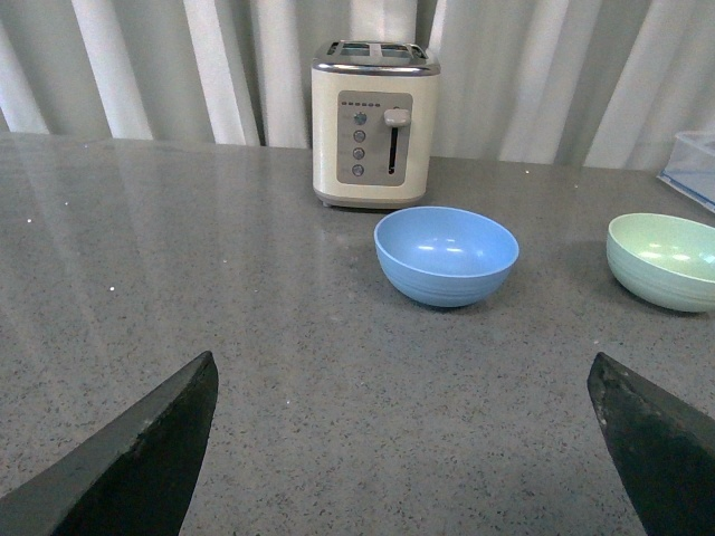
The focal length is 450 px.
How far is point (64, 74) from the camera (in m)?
0.773
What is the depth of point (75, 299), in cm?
41.2
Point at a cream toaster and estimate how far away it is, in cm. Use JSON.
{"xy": [373, 88], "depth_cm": 49.4}
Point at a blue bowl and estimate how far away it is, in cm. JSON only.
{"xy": [445, 256], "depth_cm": 47.6}
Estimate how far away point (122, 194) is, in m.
0.619
